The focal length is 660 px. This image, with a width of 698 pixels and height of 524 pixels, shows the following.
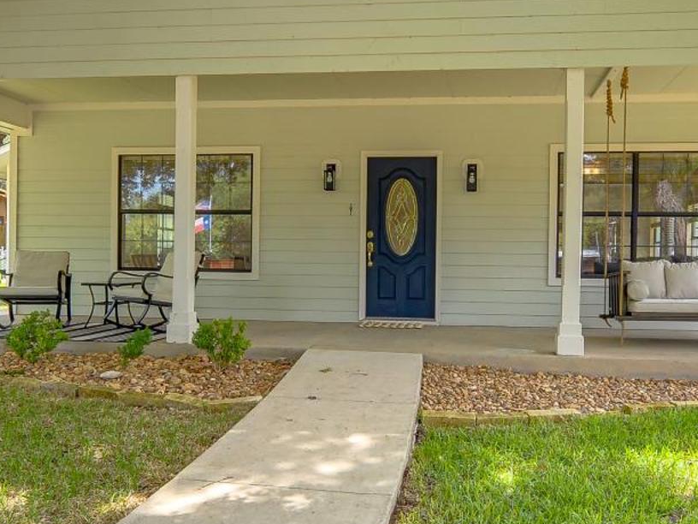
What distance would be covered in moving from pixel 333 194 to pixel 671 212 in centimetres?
403

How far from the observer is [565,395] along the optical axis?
508cm

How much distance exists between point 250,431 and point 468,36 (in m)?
3.80

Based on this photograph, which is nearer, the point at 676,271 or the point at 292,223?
the point at 676,271

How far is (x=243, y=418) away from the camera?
14.5ft

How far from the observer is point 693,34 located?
5.35 metres

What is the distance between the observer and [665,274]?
22.3 ft

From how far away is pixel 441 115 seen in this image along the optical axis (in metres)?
7.86

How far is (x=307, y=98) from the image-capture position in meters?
7.90

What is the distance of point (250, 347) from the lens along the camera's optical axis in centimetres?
623

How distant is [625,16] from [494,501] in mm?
4324

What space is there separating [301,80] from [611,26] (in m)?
3.27

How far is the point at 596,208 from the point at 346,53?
148 inches

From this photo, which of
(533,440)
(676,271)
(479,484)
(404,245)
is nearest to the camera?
(479,484)

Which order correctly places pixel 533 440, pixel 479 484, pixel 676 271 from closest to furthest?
pixel 479 484
pixel 533 440
pixel 676 271

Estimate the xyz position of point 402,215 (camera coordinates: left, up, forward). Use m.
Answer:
(-0.68, 0.57, 8.00)

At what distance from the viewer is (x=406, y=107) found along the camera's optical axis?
7.93m

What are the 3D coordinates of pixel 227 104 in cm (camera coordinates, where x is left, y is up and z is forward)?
(144, 192, 812)

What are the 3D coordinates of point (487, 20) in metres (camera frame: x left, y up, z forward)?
(-1.22, 2.09, 5.68)

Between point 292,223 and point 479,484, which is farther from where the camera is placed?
point 292,223

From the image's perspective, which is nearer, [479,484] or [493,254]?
[479,484]

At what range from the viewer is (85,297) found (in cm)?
878

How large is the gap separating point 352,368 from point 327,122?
12.3 feet
